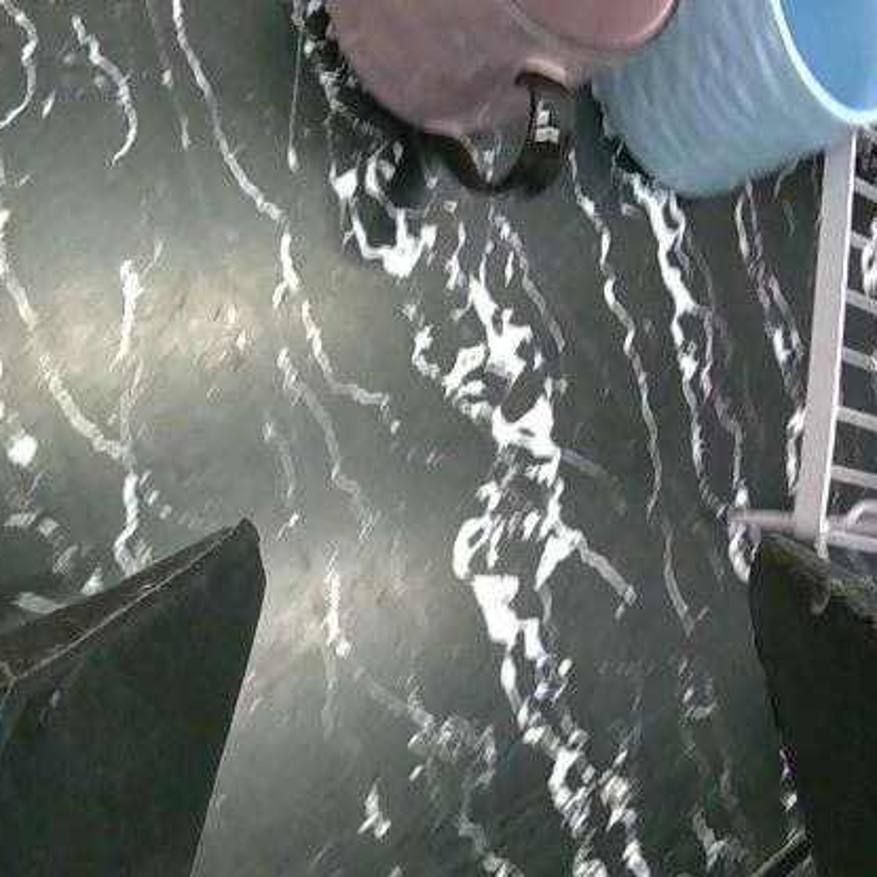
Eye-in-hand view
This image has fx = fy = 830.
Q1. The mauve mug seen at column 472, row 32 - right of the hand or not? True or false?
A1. False

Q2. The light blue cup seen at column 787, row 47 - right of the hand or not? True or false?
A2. True

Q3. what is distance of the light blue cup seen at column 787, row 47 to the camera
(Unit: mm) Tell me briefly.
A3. Maybe 280 mm.

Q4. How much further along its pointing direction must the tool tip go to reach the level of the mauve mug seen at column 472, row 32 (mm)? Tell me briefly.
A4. 154 mm along the approach axis.

